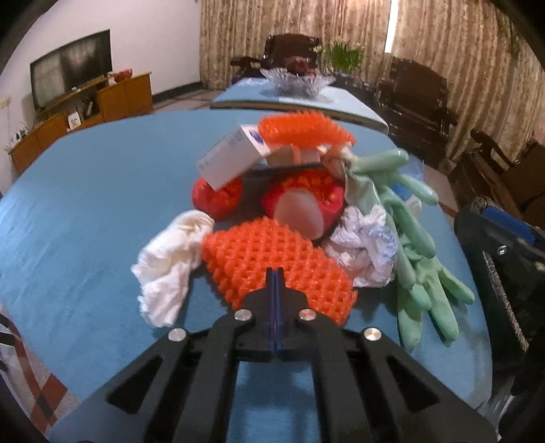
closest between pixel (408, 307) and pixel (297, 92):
pixel (408, 307)
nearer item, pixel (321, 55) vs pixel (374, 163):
pixel (374, 163)
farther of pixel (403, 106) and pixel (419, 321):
pixel (403, 106)
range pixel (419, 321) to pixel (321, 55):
292.3 cm
